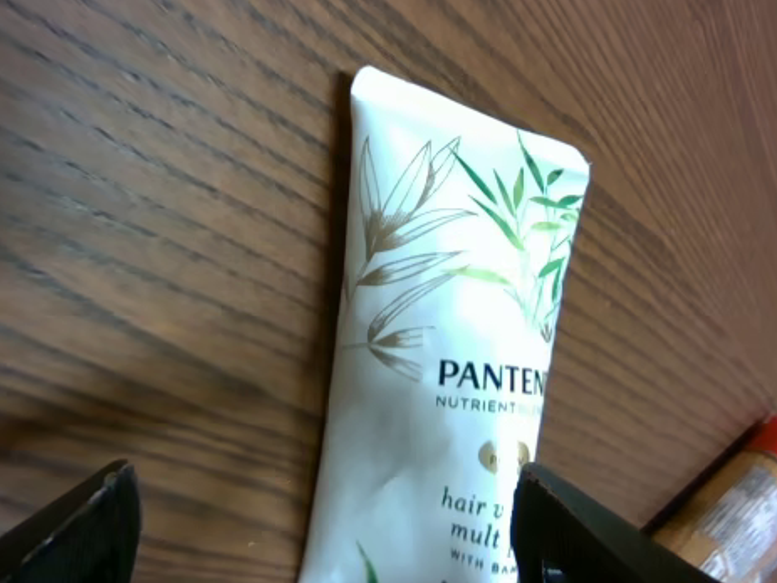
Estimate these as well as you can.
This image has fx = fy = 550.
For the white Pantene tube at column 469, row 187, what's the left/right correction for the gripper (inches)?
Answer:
right: 1.4
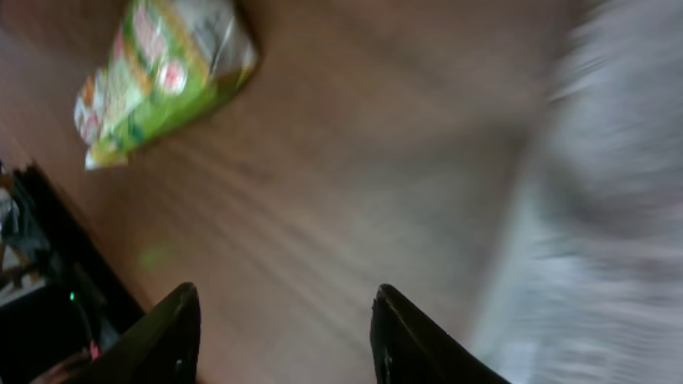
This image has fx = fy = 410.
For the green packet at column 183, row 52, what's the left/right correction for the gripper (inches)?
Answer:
left: 1.7
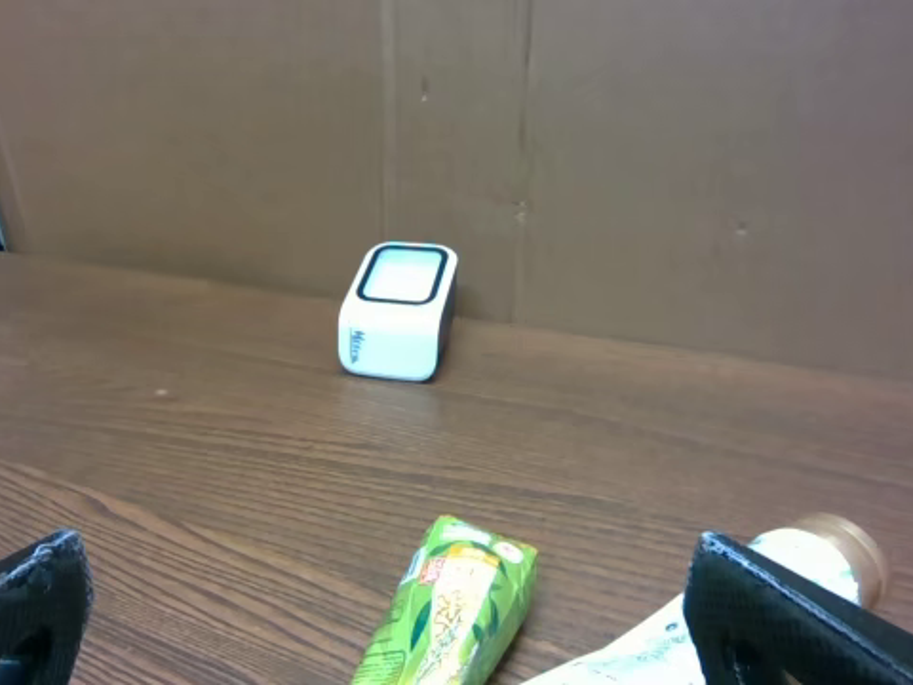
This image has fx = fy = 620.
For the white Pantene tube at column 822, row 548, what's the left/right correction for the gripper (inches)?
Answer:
right: 8.0
